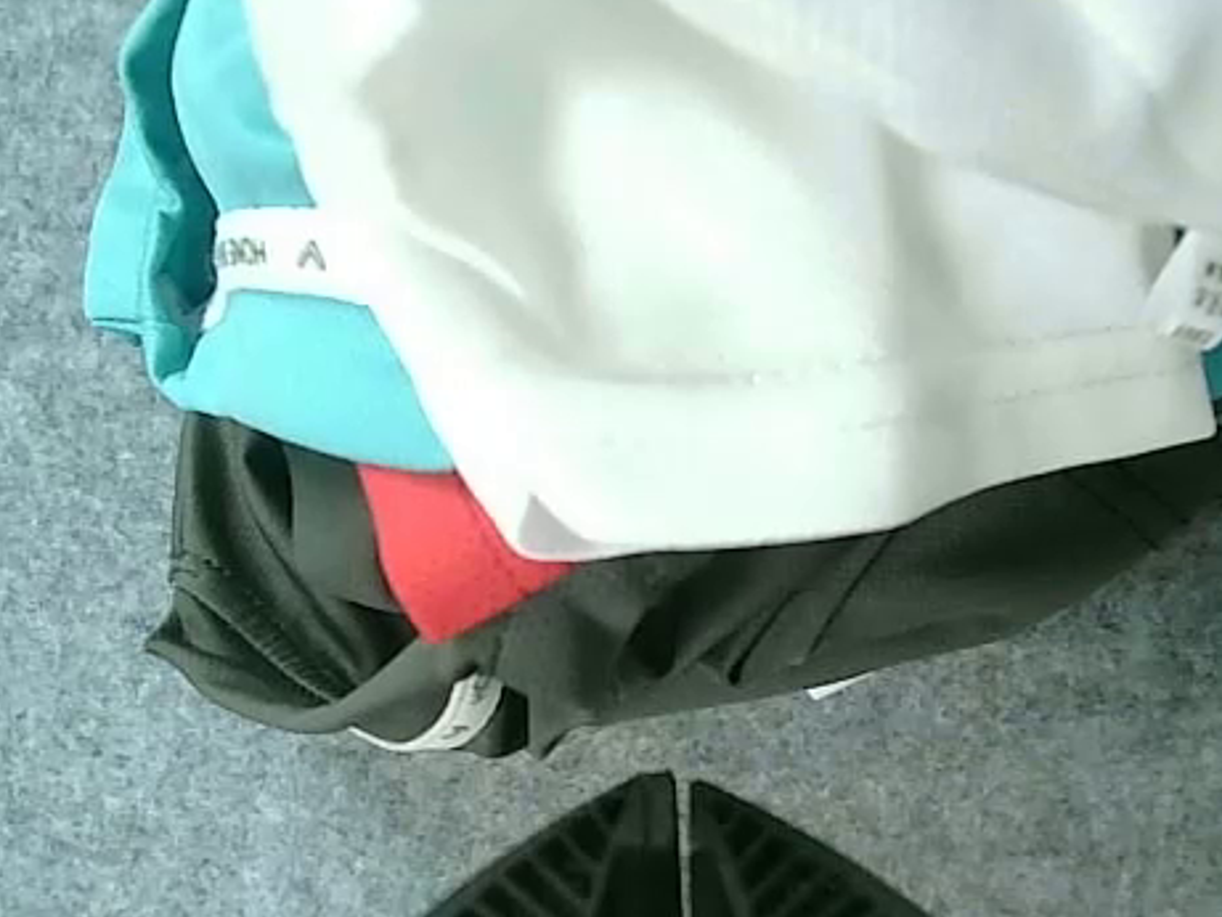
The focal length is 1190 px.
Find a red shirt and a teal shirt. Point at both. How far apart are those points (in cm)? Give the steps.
Red shirt: at (446, 549), depth: about 12.7 cm
Teal shirt: at (250, 340), depth: about 16.0 cm
Offset in the image plane: about 4.5 cm
Depth offset = 16.0 - 12.7 = 3.3 cm
Distance = sqrt(offset in the image plane^2 + depth offset^2) = sqrt(4.5^2 + 3.3^2) = 5.6 cm
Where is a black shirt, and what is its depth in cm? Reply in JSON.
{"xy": [777, 616], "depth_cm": 20.6}
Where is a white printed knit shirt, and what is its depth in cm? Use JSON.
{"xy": [777, 208], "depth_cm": 11.6}
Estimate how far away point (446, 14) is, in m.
0.089
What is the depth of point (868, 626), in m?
0.208
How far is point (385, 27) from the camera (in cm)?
8.6
